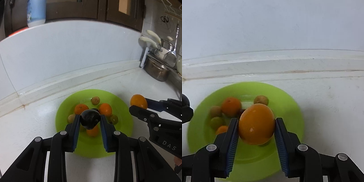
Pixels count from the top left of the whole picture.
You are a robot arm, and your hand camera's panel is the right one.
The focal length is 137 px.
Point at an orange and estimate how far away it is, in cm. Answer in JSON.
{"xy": [256, 124], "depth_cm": 10.5}
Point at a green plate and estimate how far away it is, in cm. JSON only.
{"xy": [290, 110], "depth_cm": 25.2}
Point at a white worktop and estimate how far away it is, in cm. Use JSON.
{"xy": [355, 121], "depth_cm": 22.6}
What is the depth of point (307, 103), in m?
0.281
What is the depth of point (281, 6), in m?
0.265
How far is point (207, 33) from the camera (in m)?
0.313
